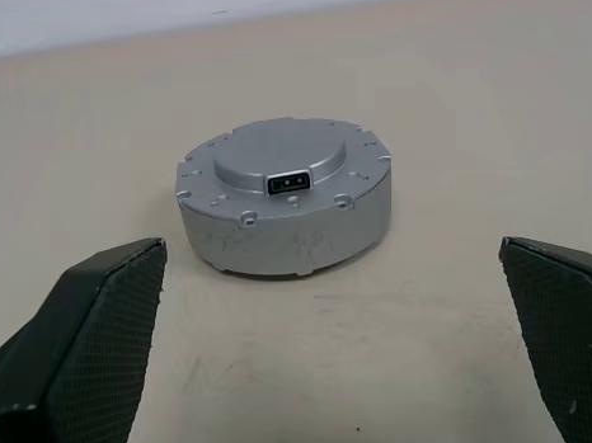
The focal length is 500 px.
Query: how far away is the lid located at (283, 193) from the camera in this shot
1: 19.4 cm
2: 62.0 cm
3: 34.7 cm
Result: 1
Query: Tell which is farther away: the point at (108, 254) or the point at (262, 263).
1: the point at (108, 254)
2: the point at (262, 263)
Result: 2
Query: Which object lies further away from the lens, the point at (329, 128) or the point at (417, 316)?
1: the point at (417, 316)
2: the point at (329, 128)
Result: 2
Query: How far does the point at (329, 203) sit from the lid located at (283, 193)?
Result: 2.0 cm
